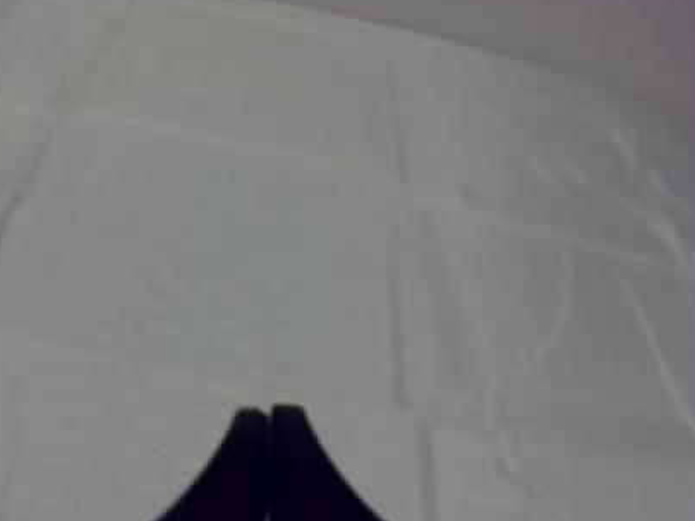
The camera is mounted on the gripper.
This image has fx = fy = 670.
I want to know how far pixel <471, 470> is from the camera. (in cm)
Its depth is about 31.2 cm.
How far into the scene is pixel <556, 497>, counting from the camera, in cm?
Somewhere near 31.5 cm.
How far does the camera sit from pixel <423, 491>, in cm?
Estimated at 29.7 cm.
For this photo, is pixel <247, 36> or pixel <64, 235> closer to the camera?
Pixel <64, 235>, it seems.
